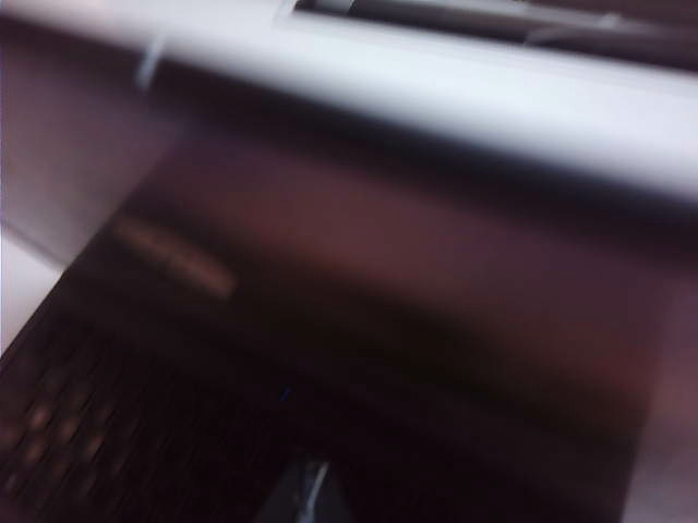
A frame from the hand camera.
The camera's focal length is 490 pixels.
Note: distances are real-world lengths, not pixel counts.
Between pixel x=319, y=438 and pixel x=324, y=385, how far is it? Answer in a sentence.

The distance of pixel x=324, y=385 from pixel x=319, y=438 is about 2.8 cm.

Let me know the depth of pixel x=319, y=438. Answer in a sentence.

Looking through the camera, pixel x=319, y=438 is about 26.9 cm away.

How far is pixel x=395, y=447 from where the picture was taken? Answer in a sentence.

The scene depth at pixel x=395, y=447 is 26.2 cm.

Work out how far pixel x=324, y=385 is from the camera's viewpoint. Answer in a sentence.

The distance between the lens and pixel x=324, y=385 is 27.9 cm.

How far is pixel x=366, y=445 from me, looking through this camera? Answer in a sentence.

The scene depth at pixel x=366, y=445 is 26.5 cm.

